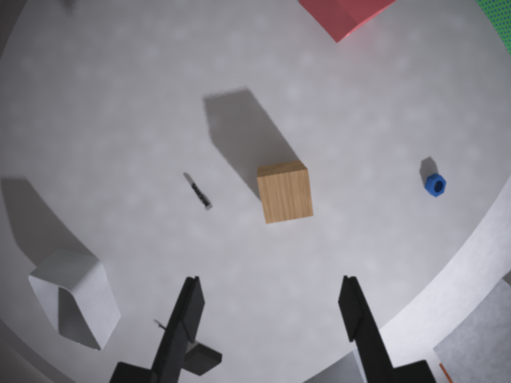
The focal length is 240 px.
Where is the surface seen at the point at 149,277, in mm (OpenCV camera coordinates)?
(-150, 119, 306)

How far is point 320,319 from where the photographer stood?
12.79 inches

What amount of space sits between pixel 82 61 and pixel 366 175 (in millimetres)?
374

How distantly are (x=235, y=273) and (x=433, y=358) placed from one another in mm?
2471

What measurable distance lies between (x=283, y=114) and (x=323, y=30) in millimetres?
104

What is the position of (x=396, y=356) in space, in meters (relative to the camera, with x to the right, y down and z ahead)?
(1.073, 1.312, 1.358)

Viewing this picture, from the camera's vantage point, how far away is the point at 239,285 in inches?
12.00

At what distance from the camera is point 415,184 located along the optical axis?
25.7 cm

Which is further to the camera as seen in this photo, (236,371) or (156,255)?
(236,371)

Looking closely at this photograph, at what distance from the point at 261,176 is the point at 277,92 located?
0.293ft

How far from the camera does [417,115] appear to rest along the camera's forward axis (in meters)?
0.23

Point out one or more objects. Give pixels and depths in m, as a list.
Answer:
- cube [285,191]: 0.216 m
- nut [438,186]: 0.252 m
- box [201,359]: 0.336 m
- bin [85,292]: 0.253 m
- bolt [201,197]: 0.260 m

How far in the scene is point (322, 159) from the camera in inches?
9.92

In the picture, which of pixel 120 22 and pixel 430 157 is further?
pixel 430 157

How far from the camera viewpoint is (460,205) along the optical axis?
0.27m

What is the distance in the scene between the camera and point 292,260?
291 millimetres

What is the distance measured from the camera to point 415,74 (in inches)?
8.53

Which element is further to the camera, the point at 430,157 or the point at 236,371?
the point at 236,371
